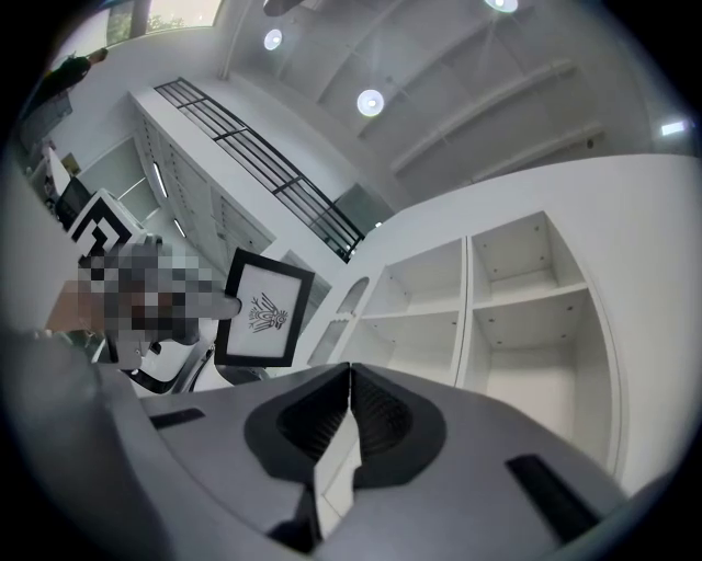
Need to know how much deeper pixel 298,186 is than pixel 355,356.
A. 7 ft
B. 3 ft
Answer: A
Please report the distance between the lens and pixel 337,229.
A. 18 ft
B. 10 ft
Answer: B
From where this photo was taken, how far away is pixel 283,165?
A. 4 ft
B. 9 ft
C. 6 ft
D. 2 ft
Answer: B
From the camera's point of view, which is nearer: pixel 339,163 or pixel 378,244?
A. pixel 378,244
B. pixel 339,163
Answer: A
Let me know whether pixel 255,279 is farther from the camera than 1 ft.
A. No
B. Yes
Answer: A
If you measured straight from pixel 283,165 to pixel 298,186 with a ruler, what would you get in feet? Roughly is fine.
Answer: 2 ft
